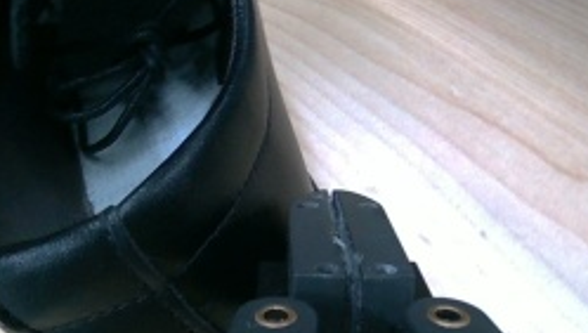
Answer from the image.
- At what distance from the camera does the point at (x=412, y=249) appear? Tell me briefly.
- Around 6.3 inches.
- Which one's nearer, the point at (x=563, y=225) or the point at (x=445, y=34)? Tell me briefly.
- the point at (x=563, y=225)
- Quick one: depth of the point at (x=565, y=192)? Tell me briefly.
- About 6.2 inches.
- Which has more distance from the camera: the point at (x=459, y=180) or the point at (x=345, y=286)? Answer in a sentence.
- The point at (x=459, y=180) sits farther back.
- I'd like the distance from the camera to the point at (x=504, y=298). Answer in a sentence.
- The point at (x=504, y=298) sits about 5.7 inches away.
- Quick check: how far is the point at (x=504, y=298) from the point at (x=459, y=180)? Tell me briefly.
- Close to 1.6 inches.
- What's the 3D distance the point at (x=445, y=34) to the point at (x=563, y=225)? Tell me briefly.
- Around 3.4 inches.
